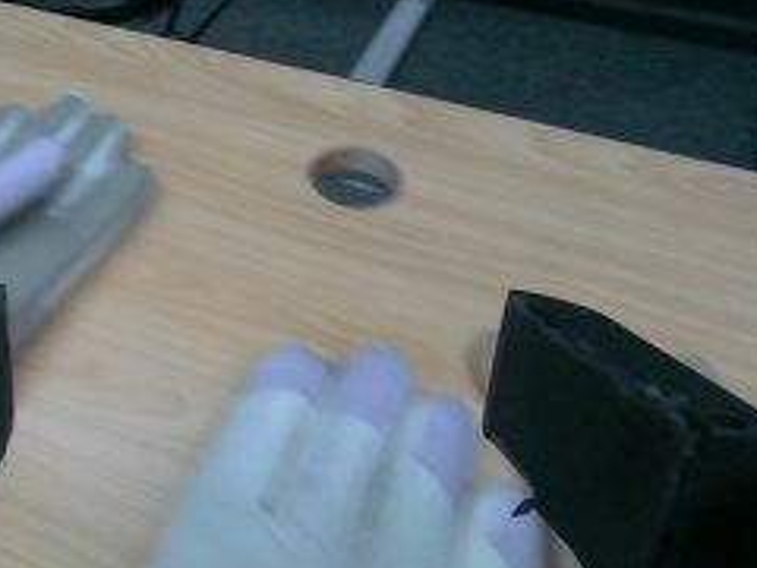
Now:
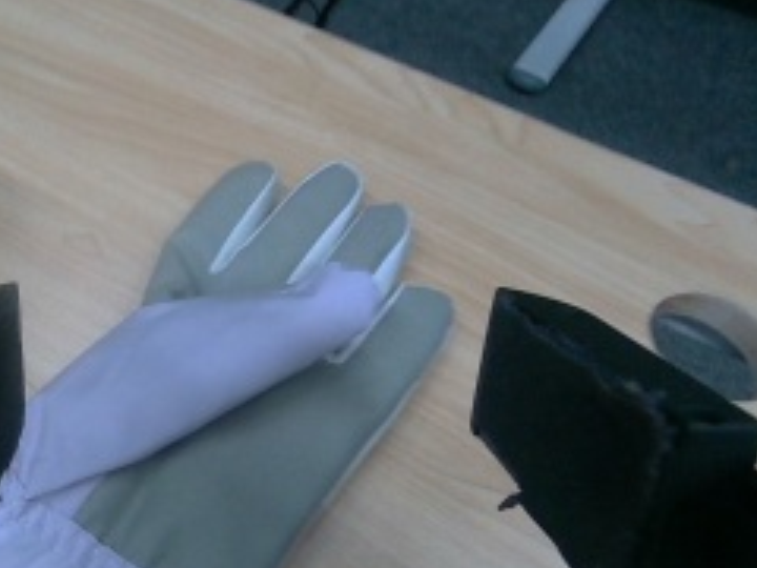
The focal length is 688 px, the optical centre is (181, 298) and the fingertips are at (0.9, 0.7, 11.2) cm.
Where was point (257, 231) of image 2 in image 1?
[3, 145]
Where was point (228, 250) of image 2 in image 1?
out of view
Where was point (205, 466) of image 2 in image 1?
out of view
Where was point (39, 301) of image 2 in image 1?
out of view
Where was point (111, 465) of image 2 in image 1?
out of view
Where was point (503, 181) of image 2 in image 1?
[209, 97]
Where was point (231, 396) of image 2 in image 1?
out of view
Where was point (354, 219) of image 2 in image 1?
[76, 126]
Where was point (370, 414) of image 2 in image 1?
[78, 243]
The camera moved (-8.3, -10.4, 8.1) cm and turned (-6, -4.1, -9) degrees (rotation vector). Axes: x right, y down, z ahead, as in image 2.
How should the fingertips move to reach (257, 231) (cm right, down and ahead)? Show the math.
Same point in image 1: (3, 145)
Lens distortion: small
With the camera's turn undone = (3, 145) rotated by (6, 4.1, 9) degrees = (82, 48)
Disparity in y = 48 - 231 = -183 px
Pixels from centre = 48 - 298 = -250 px
Depth = (focal length * move down - pixels from centre * move ahead) / disparity = (688 * (-10.4) - (-250) * 8.1) / (-183) = (-7155.2 - (-2025)) / (-183) = -5130.2 / (-183) = 28.0 cm
Right of the camera = (x - centre x) * depth / focal length = (257 - 181) * 28.0 / 688 = 3.1 cm
Down from the camera = (y - centre y) * depth / focal length = (231 - 298) * 28.0 / 688 = -2.7 cm
Offset = (right, down, depth) - fingertips = (3.1, -2.7, 28.0) - (0.9, 0.7, 11.2) = (2.2, -3.4, 16.8) cm
Is that point where the fingertips would close? no
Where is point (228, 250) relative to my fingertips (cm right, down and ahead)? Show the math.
Same point in image 1: out of view, so can't triangulate
Depth by eye ≈ 27.4 cm
Right of the camera = (x - centre x) * depth / focal length = (228 - 181) * 27.4 / 688 = 1.9 cm
Down from the camera = (y - centre y) * depth / focal length = (250 - 298) * 27.4 / 688 = -1.9 cm
Offset = (right, down, depth) - fingertips = (1.9, -1.9, 27.4) - (0.9, 0.7, 11.2) = (1.0, -2.6, 16.2) cm
Is that point where the fingertips would close? no
